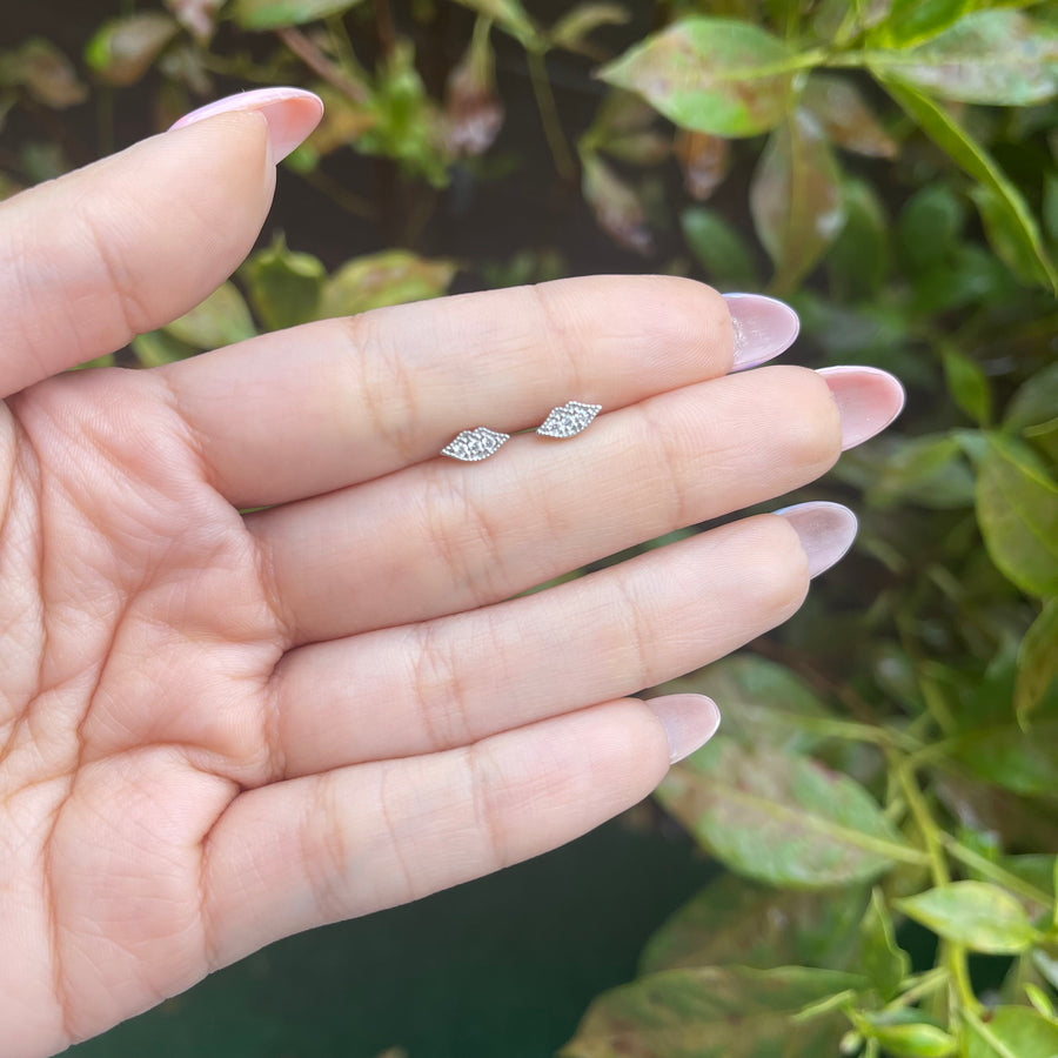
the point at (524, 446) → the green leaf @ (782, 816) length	8.3cm
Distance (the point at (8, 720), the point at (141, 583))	3.1cm
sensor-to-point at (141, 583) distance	24.1cm
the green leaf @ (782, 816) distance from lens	26.3cm
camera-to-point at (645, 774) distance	24.0cm
